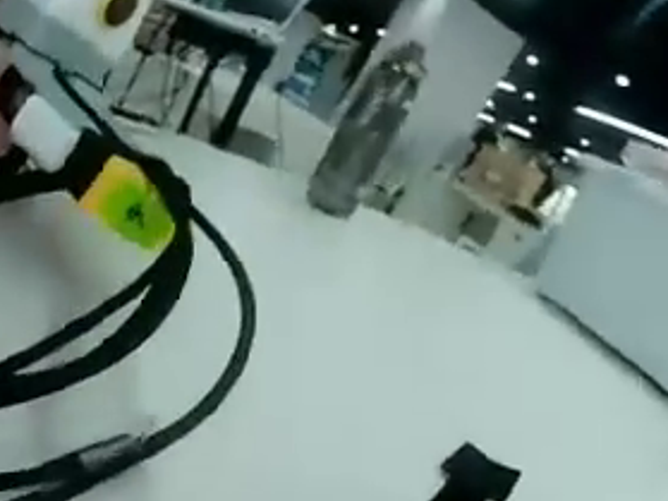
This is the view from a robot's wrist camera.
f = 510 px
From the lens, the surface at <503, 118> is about 558 cm away.
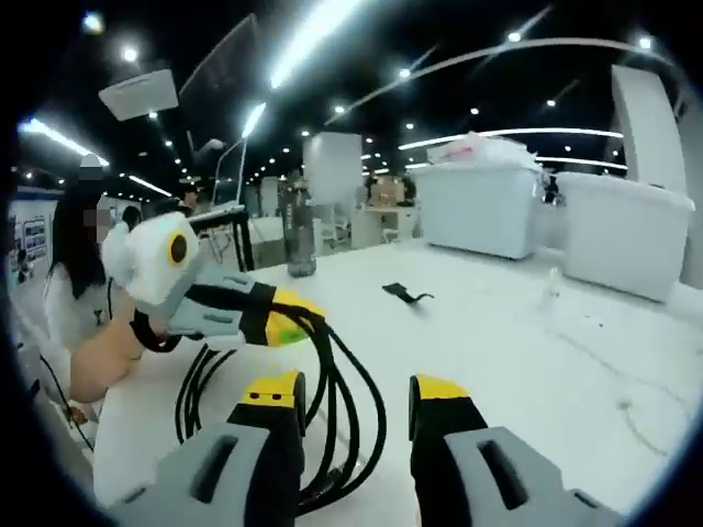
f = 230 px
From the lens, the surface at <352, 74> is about 268 cm away.
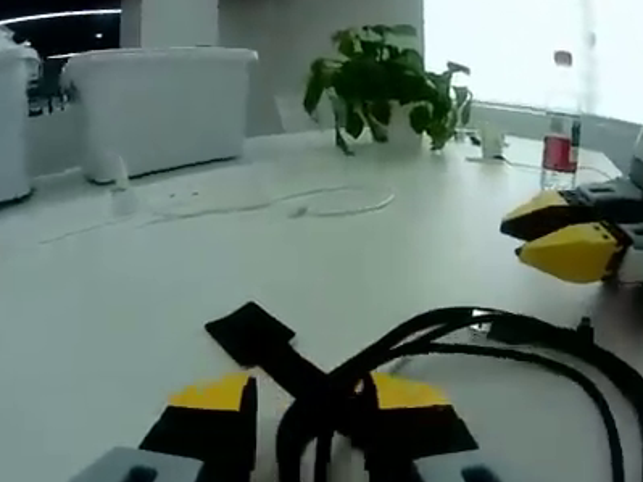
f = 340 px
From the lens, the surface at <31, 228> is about 32 cm away.
